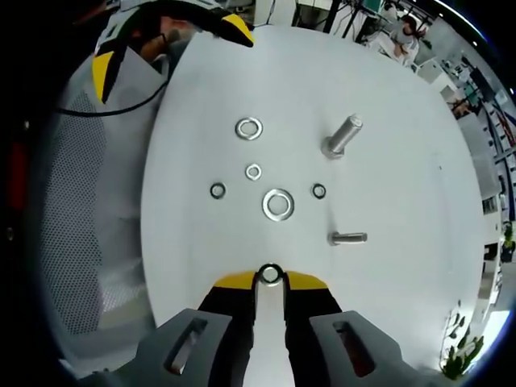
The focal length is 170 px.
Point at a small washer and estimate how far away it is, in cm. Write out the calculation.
Location: (250, 120)
Endpoints: (235, 129), (262, 129)
Size in pixels = 262 - 235 = 27 px
True size ≈ 3.4 cm
Distance = focal length × true size / size in pixels = 170 × 3.4 / 27 = 21.4 cm
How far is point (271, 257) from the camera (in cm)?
17.3
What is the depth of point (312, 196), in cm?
19.2
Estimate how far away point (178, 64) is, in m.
0.24
